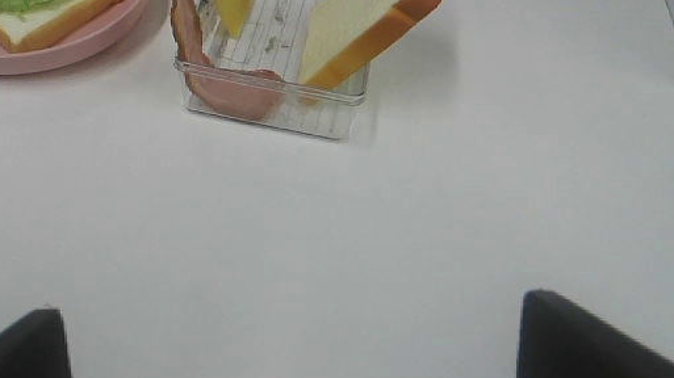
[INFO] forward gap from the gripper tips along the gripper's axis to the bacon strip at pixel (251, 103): 14 inches
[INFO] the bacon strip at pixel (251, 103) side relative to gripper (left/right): left
